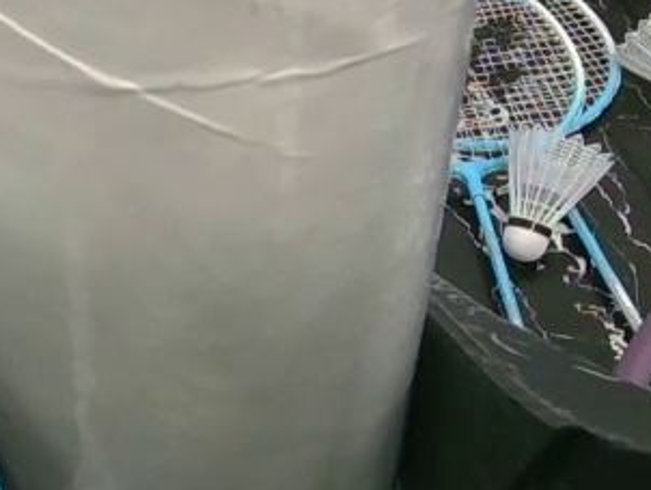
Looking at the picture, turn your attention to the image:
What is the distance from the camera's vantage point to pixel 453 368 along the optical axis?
10.1cm

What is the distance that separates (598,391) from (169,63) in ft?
0.177

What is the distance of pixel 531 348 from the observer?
10.1 centimetres

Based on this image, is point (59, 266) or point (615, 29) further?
point (615, 29)

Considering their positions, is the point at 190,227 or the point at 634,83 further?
the point at 634,83

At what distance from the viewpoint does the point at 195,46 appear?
60 mm

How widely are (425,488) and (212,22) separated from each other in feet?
0.240

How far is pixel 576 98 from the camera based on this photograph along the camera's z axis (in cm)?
60.7

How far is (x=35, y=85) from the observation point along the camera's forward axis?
0.202 feet

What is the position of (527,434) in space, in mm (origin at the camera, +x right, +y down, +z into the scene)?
(18, 17, 83)

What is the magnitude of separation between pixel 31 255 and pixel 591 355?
464 millimetres

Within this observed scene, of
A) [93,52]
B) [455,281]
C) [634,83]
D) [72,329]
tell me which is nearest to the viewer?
[93,52]

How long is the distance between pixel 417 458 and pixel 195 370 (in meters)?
0.044

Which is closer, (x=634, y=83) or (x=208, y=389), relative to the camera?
(x=208, y=389)

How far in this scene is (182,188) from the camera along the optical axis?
68 mm

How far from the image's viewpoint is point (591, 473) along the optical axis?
0.072 m

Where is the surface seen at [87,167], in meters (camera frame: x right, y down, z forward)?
(-0.019, -0.006, 0.066)

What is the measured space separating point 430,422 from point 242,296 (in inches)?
1.66

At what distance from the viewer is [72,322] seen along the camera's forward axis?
79 mm

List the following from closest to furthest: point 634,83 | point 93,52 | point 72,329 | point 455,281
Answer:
point 93,52, point 72,329, point 455,281, point 634,83

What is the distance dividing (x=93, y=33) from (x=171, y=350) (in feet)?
0.110

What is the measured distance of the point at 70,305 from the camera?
7.8cm

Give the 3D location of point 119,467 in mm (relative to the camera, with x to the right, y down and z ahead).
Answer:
(-23, 24, 93)
